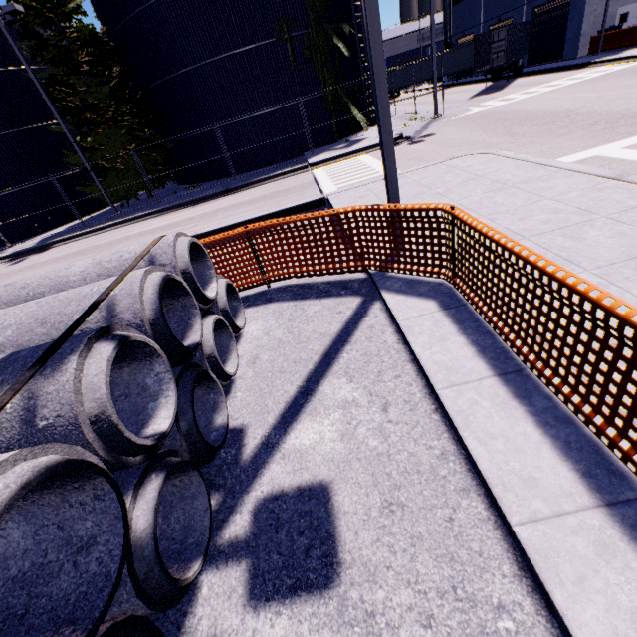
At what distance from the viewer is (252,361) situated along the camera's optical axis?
15.0ft

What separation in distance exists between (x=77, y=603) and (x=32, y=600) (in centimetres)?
32

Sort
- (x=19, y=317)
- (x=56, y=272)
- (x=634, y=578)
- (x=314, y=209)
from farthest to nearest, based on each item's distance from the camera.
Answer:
(x=314, y=209) > (x=56, y=272) > (x=19, y=317) > (x=634, y=578)

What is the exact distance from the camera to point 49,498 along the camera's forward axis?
1.87 metres

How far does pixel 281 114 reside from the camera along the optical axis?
19891 millimetres

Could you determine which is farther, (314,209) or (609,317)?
(314,209)

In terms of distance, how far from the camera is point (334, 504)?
2.70 metres

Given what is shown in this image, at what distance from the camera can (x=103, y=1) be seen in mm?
18641

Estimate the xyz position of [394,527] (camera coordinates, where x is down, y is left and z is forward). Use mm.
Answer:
(1606, -586, 2453)

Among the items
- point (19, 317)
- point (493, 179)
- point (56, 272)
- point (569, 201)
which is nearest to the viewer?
point (19, 317)

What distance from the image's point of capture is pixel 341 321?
481 centimetres

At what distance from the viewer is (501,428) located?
8.92ft

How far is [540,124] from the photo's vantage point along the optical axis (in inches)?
477

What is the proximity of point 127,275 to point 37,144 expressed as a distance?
28011 millimetres

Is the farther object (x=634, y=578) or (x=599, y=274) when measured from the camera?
(x=599, y=274)

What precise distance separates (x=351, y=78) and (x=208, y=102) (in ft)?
31.2

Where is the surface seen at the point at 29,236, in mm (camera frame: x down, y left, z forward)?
(-5893, 20752, 22859)

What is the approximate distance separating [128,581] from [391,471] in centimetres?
202

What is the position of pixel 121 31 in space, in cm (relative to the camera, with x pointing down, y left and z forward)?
(-1723, 1179, 1911)

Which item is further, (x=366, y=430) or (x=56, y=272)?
(x=56, y=272)

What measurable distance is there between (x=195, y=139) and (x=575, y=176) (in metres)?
21.8

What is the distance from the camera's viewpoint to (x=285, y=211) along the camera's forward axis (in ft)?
34.8

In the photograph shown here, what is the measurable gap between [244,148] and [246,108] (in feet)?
7.25
